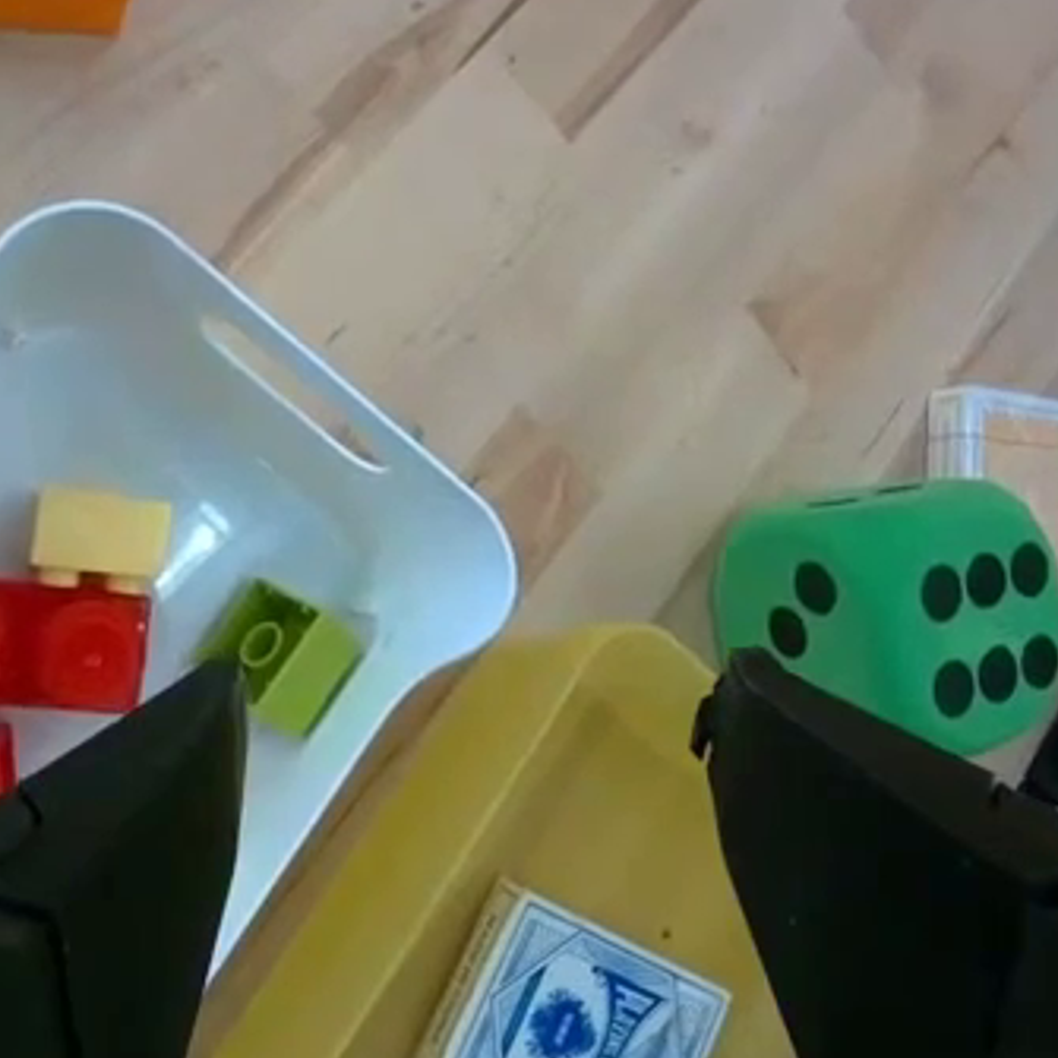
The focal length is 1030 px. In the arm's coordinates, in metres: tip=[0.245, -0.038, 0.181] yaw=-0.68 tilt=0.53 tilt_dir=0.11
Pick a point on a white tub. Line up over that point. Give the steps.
White tub: pixel (405, 481)
Spot straight below the gripper: (160, 596)
Error right in the image ≈ 0.050 m
Error up in the image ≈ 0.030 m
Image right, in the arm's axes = (cos(yaw), sin(yaw)) = (cos(-0.68), sin(-0.68)) = (0.778, -0.629)
Image up, in the arm's axes = (-sin(yaw), cos(yaw)) = (0.629, 0.778)
Move = error right × image right + error up × image up = 0.050 × (0.778, -0.629) + 0.030 × (0.629, 0.778) = (0.058, -0.008) m
Goal = tip + move = (0.245, -0.038) + (0.058, -0.008) = (0.303, -0.046) m
Length of the move = √(0.058² + (-0.008)²) = 0.059 m
Lined up before the move (within 0.02 m)? 0.059 ≥ 0.02, so no
